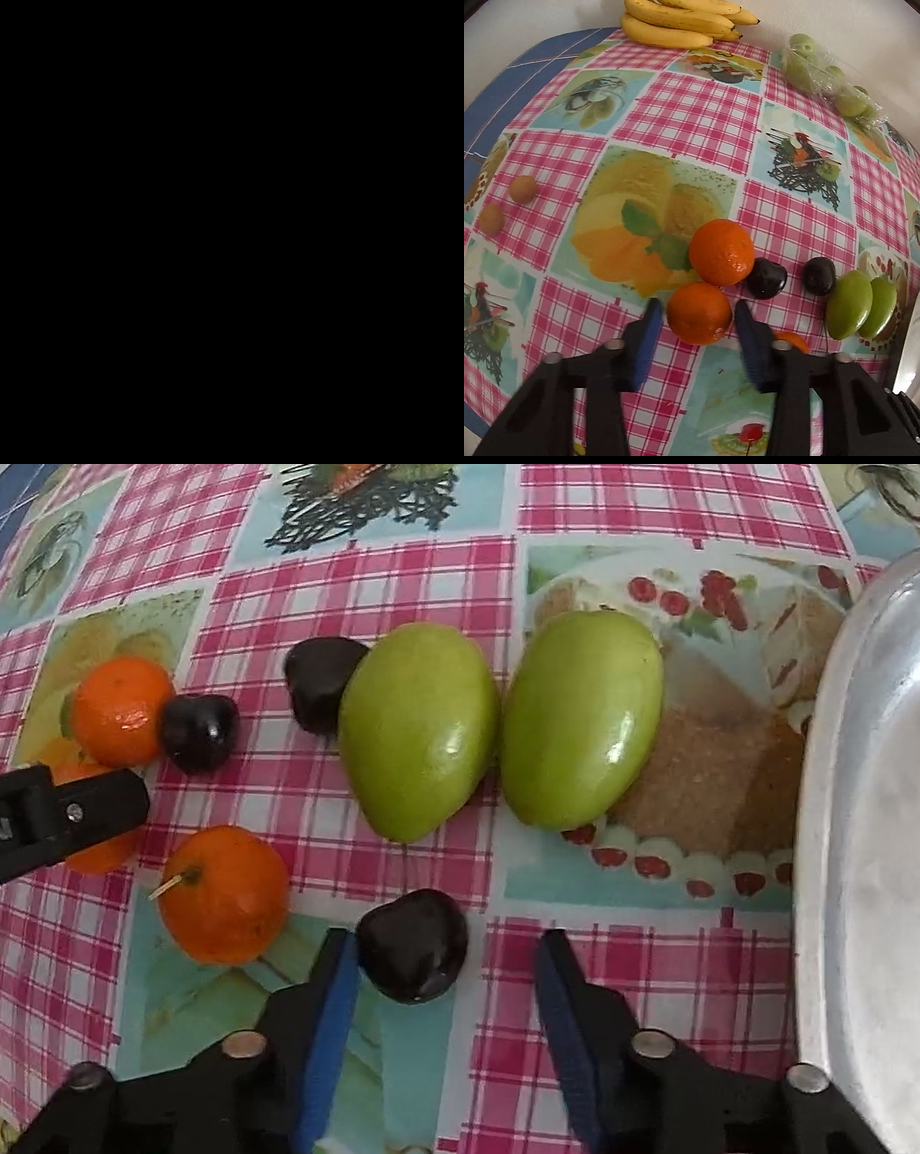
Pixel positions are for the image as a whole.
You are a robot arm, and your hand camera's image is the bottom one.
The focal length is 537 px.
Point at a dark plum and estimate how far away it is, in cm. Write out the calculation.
Pixel: (412, 945)
Endpoints: (394, 901), (439, 995)
Span in pixels = √((439 − 394)² + (995 − 901)²) = 104 px
Physical span ≈ 2.5 cm
Distance from the camera = focal length × physical span ÷ span in pixels = 537 × 2.5 ÷ 104 = 12.9 cm
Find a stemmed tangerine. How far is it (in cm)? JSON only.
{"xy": [222, 895], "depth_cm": 12.4}
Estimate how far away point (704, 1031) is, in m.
0.113
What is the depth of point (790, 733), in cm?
12.8
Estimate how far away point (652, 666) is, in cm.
11.2
